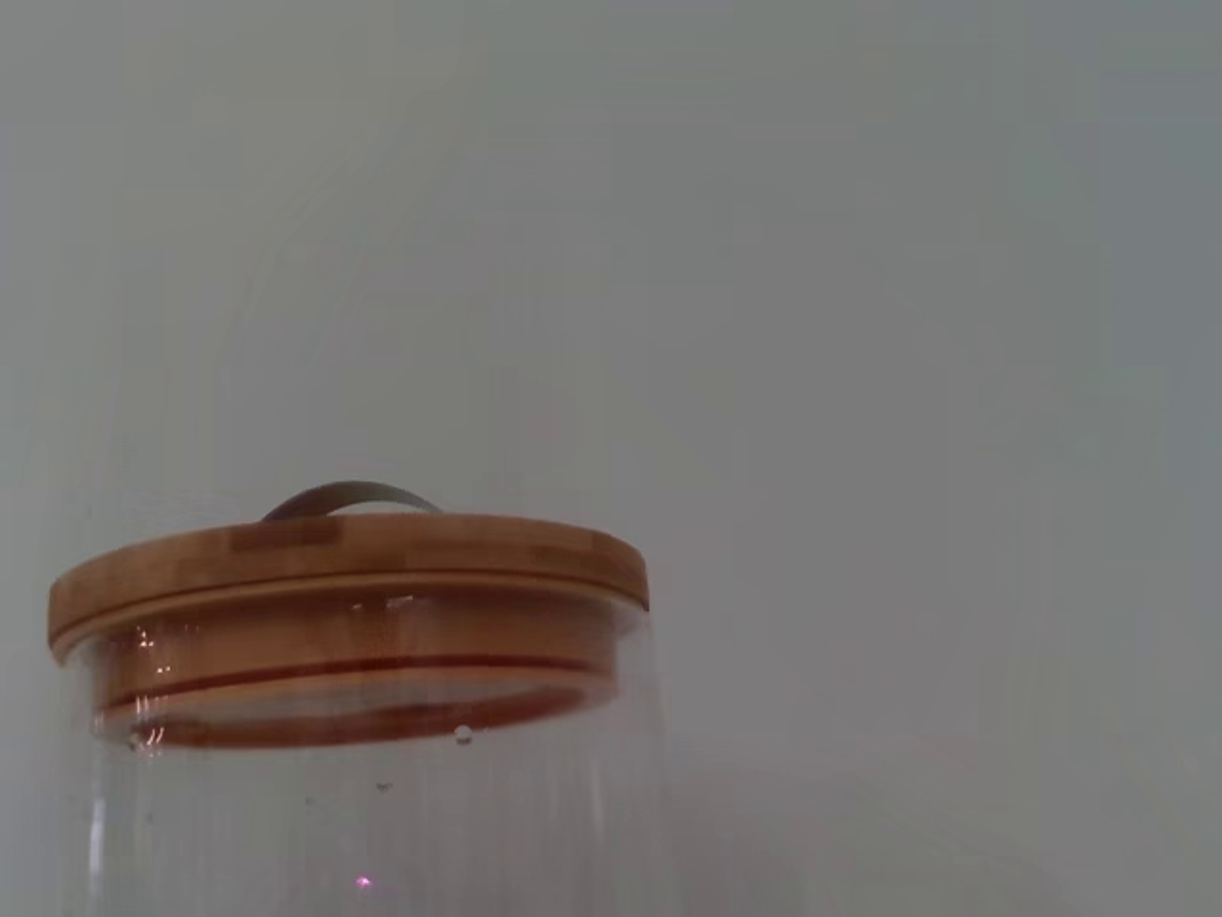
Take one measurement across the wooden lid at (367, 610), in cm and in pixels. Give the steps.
True span ≈ 14.2 cm
Opposite edges: (48, 634), (646, 590)
Span in pixels = sqrt((646 - 48)^2 + (634 - 590)^2) = 600 px
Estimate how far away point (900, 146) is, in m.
0.377
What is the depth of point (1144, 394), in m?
0.351
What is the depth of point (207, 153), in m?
0.465
